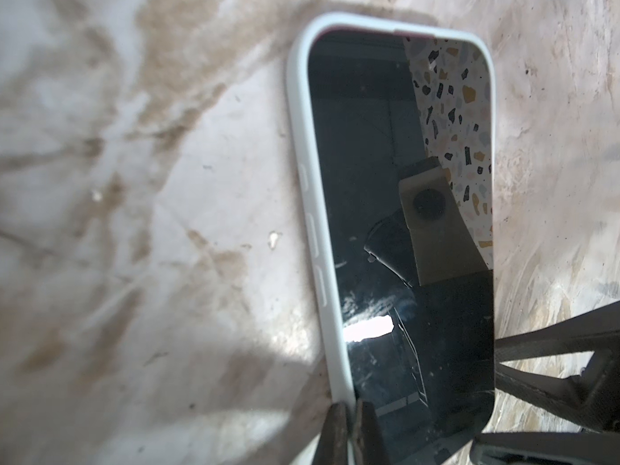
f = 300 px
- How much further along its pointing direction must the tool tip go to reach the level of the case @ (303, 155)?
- 2.2 cm
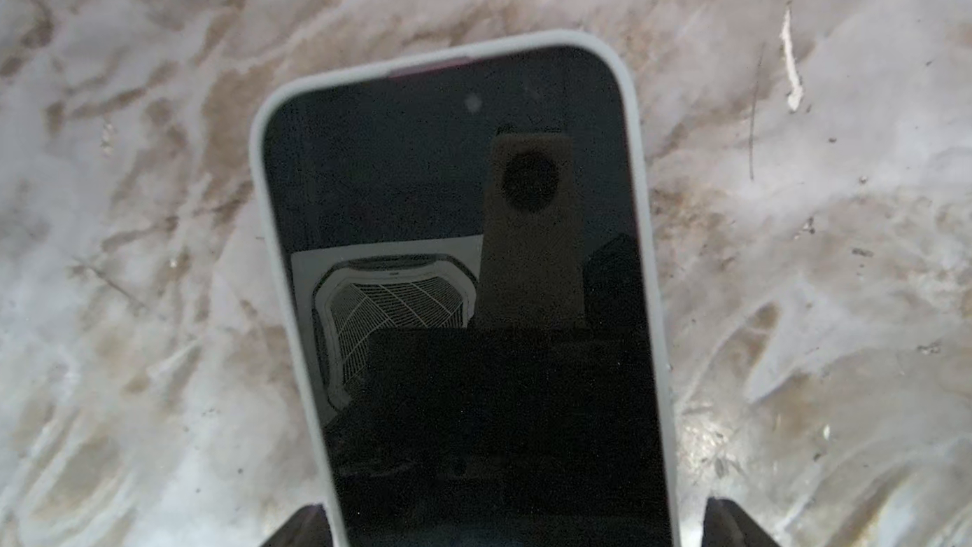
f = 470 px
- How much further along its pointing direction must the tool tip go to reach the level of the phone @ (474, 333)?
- 2.0 cm
